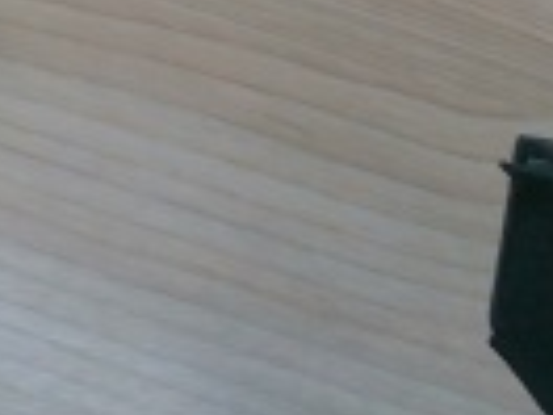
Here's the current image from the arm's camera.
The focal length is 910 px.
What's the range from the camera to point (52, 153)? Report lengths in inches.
6in
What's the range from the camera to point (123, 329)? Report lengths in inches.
6in
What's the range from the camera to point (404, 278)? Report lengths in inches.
6in
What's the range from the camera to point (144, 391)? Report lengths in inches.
6in
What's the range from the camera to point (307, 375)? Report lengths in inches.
6in
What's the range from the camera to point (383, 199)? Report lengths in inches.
7in
